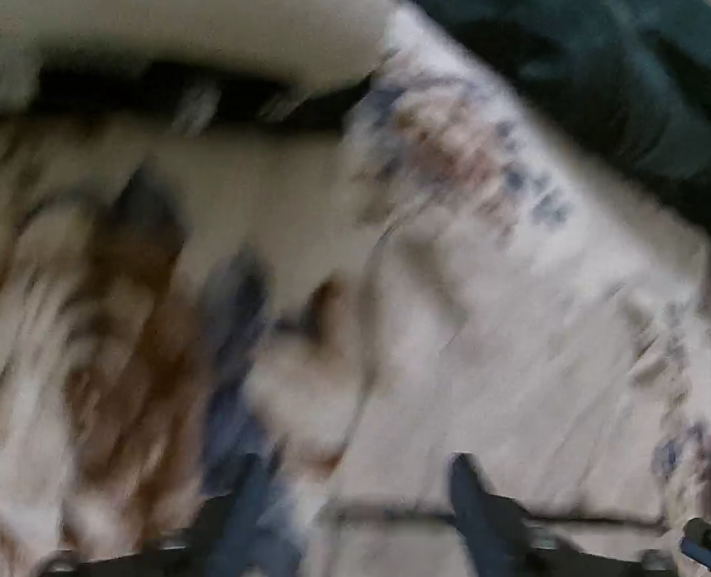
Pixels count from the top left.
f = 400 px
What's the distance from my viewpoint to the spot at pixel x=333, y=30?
Looks like 12.7 cm.
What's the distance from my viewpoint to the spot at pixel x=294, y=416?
Looks like 16.3 cm.
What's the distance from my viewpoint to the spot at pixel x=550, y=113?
Looks like 34.4 cm.
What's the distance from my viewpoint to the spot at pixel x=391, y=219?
Looks like 22.3 cm.
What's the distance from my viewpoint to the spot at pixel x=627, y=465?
Looks like 23.6 cm.
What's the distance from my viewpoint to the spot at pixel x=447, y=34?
Looks like 34.0 cm.
